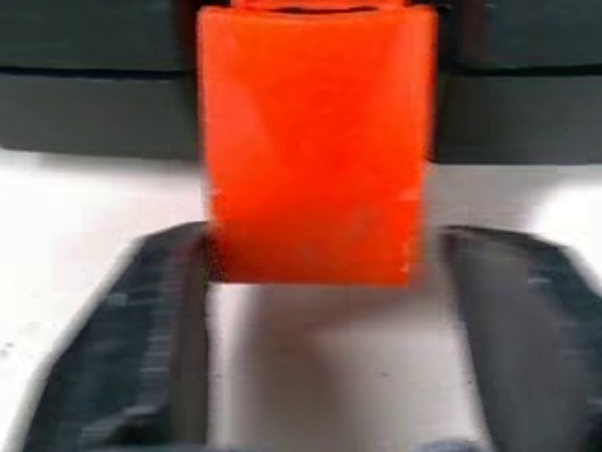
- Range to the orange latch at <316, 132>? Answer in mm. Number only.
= 90
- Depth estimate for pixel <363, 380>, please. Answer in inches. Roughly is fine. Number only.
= 4
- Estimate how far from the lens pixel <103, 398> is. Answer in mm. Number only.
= 64
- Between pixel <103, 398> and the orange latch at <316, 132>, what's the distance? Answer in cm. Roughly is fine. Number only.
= 4
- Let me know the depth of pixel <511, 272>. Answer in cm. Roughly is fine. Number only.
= 9
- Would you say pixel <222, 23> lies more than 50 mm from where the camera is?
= Yes
